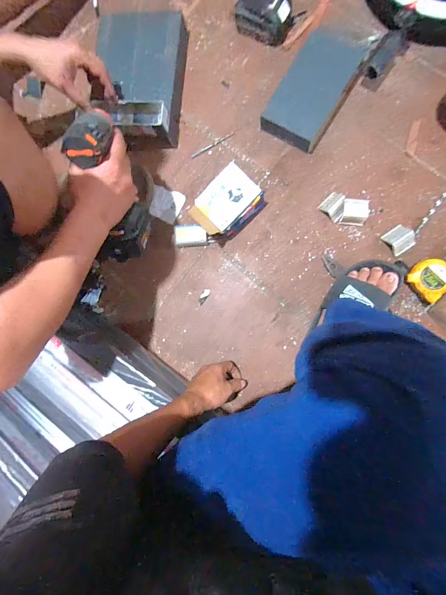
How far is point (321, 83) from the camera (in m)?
0.58
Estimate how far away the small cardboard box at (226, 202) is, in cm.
62.5
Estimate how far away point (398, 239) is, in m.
0.57
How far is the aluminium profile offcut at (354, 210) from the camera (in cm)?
59.7
